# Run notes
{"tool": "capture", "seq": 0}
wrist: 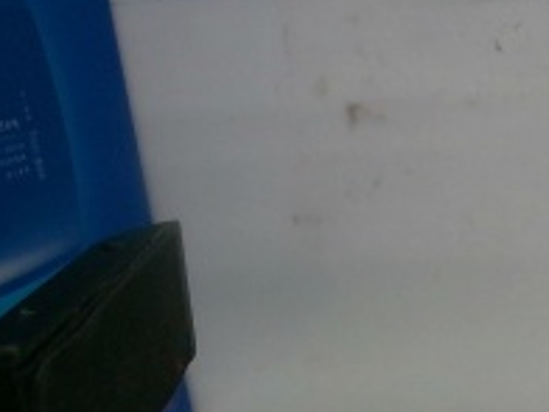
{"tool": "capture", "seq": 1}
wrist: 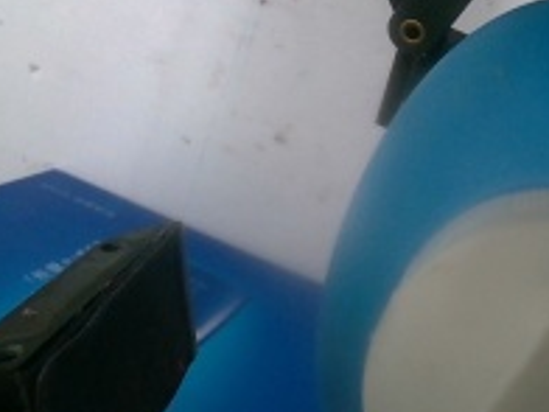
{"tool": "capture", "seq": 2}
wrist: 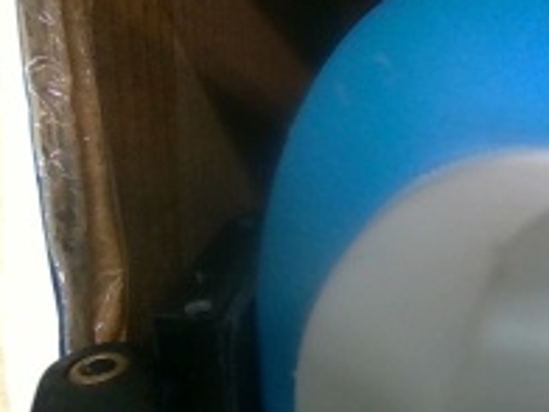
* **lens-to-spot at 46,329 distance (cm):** 27.7
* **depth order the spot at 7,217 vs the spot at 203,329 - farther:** spot at 7,217
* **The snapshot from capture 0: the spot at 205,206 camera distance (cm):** 22.5
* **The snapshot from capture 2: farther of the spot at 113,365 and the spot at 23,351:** spot at 23,351
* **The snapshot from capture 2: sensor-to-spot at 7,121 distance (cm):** 26.7
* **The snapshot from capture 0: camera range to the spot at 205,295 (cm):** 23.5
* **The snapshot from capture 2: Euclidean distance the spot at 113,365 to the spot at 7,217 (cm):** 22.4
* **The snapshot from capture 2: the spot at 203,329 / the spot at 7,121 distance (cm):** 22.2
